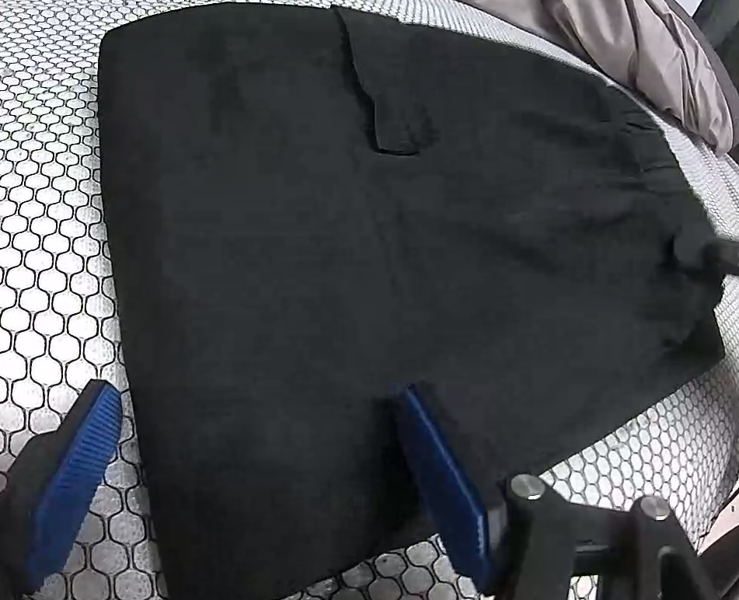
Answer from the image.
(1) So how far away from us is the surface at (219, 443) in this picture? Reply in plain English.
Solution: Looking through the camera, the surface at (219, 443) is about 0.124 metres away.
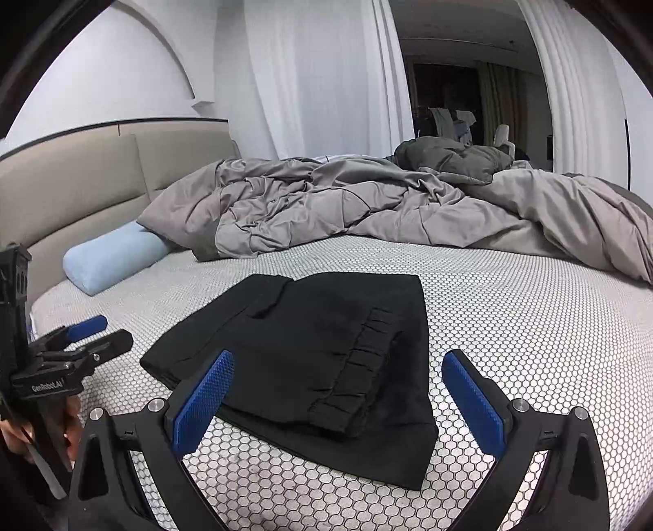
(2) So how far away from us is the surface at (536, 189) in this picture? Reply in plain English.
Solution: Looking through the camera, the surface at (536, 189) is about 0.428 metres away.
